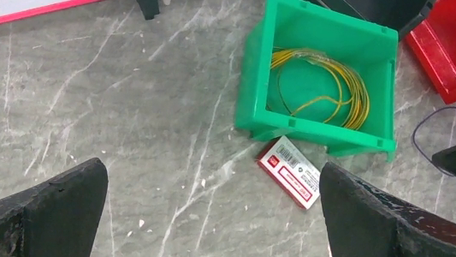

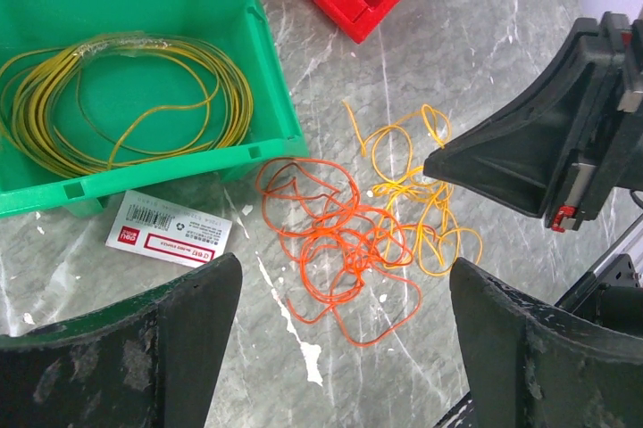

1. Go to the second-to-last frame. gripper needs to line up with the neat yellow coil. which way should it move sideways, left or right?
Right.
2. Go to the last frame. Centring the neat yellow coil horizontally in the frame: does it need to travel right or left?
Right.
